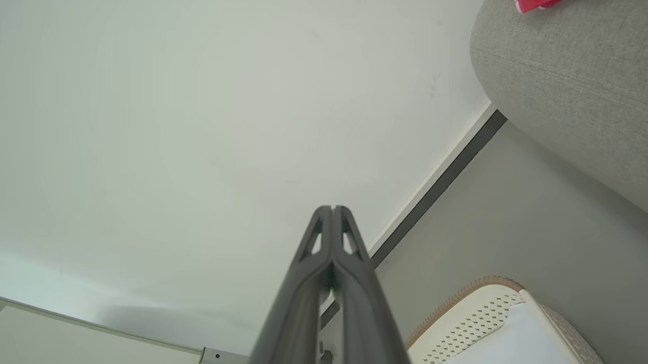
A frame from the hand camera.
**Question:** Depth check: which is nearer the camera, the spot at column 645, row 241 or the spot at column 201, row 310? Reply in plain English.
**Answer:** The spot at column 645, row 241 sits closer.

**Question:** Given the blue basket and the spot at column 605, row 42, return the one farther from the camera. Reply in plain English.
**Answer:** This photo doesn't show any blue basket.

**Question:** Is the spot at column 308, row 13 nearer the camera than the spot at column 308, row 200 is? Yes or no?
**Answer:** Yes

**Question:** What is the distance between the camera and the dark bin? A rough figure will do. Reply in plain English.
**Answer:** I'd need a view that shows the dark bin, and this one doesn't.

